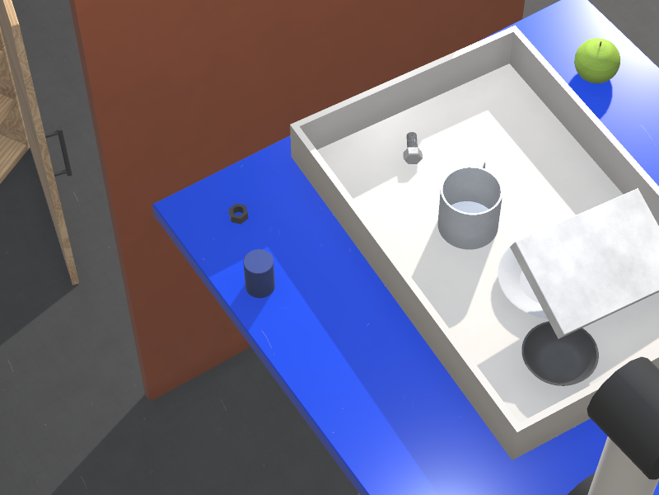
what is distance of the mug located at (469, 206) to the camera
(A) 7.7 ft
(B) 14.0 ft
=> A
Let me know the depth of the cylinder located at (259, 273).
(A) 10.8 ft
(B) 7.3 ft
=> B
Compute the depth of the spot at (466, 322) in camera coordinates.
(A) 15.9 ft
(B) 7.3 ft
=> B
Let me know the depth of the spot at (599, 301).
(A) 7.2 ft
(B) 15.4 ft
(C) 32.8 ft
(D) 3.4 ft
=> A
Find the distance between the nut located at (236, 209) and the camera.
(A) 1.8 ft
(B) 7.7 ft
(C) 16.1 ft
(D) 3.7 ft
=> B
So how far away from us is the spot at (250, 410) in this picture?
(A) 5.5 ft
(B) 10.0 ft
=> B
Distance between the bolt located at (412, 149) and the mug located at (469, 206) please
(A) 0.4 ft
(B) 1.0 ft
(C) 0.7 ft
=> A
